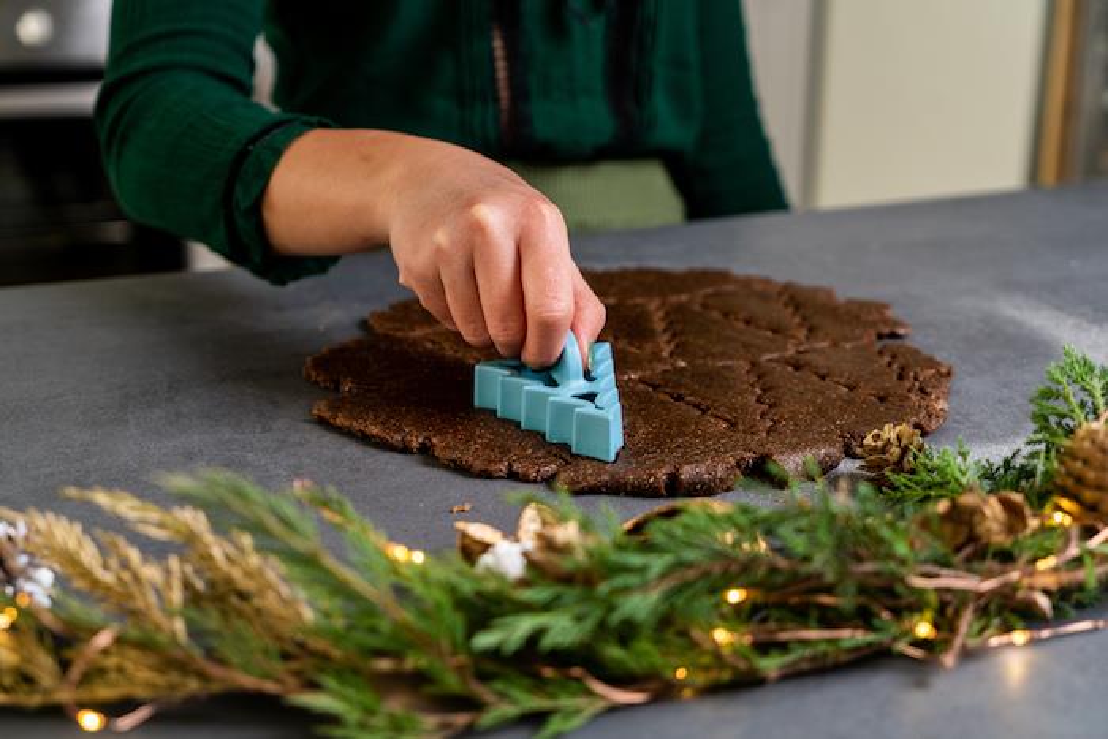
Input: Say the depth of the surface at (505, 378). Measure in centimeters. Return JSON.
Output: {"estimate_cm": 98.8}
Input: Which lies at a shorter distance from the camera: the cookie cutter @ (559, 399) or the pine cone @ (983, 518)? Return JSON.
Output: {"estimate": "pine cone"}
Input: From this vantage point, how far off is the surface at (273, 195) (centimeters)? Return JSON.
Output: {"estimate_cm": 114.5}
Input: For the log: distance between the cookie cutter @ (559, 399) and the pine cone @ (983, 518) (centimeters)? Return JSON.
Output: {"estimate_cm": 25.6}
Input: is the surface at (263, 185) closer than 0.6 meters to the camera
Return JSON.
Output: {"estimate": false}
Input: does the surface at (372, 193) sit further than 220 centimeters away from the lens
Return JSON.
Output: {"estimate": false}
